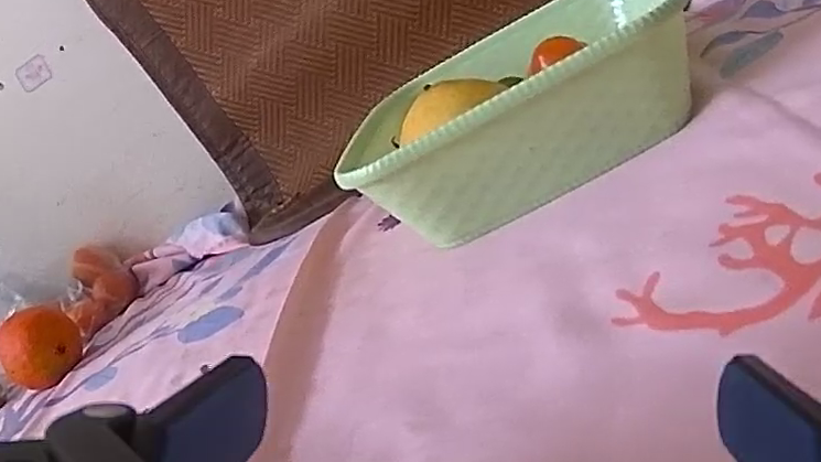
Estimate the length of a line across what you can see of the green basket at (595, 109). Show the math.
Real size ~ 14.8 cm
Opposite edges: (374, 200), (683, 27)
Size in pixels = sqrt((683 - 374)**2 + (200 - 27)**2) = 354 px
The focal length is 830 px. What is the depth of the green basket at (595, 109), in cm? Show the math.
Distance from the camera = focal length * real size / size in pixels = 830 * 14.8 / 354 = 34.7 cm
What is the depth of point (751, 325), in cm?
21.1
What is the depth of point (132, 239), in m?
0.701
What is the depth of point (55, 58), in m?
0.644
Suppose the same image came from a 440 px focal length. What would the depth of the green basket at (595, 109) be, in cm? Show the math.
Distance from the camera = focal length * real size / size in pixels = 440 * 14.8 / 354 = 18.4 cm
